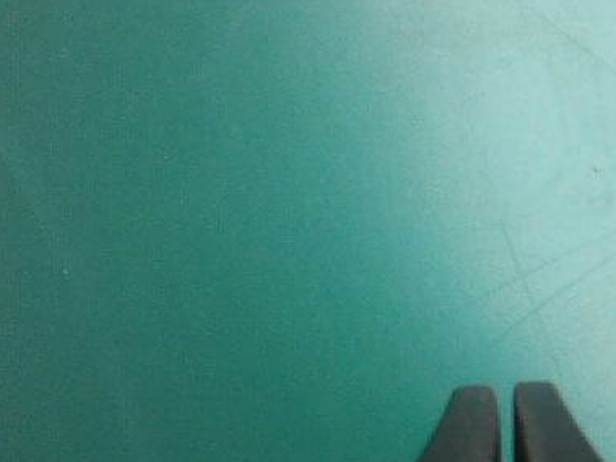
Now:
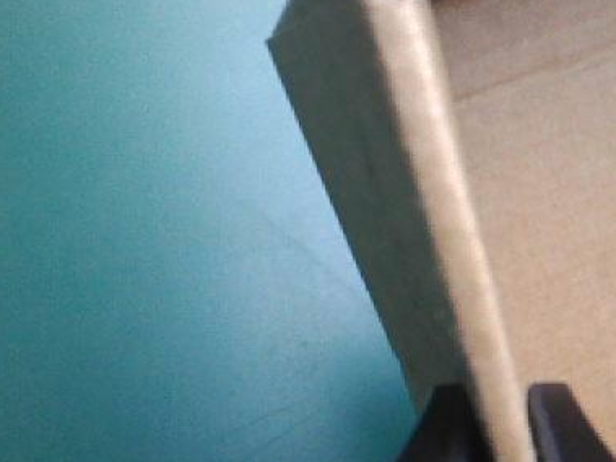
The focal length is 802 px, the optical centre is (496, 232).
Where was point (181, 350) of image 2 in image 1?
[448, 177]
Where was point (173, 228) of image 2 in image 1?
[426, 27]
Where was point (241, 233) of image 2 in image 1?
[508, 31]
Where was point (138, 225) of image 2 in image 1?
[387, 25]
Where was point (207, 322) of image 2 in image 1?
[476, 143]
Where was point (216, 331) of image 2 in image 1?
[488, 153]
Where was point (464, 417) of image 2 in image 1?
on the gripper
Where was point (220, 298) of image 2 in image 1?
[489, 113]
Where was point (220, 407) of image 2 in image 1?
[499, 245]
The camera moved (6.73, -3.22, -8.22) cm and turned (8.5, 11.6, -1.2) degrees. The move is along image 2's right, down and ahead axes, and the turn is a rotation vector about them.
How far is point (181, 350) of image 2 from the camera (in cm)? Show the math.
Match in image 1: (448, 177)
Lens distortion: small
Without the rotation = (448, 177) rotated by (-8.5, -11.6, 1.2) degrees = (280, 294)
Shift in x = 280 - 181 = 99 px
Pixels from centre = 280 - 496 = -216 px
Depth = (focal length × move right - pixels from centre × move ahead) / shift = (802 × 6.73 - (-216) × (-8.22)) / 99 = (5397.46 - 1775.52) / 99 = 3621.94 / 99 = 36.6 cm
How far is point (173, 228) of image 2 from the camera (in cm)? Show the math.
Match in image 1: (426, 27)
Lens distortion: small
Without the rotation = (426, 27) rotated by (-8.5, -11.6, 1.2) degrees = (264, 142)
Shift in x = 264 - 173 = 91 px
Pixels from centre = 264 - 496 = -232 px
Depth = (focal length × move right - pixels from centre × move ahead) / shift = (802 × 6.73 - (-232) × (-8.22)) / 91 = (5397.46 - 1907.04) / 91 = 3490.42 / 91 = 38.4 cm
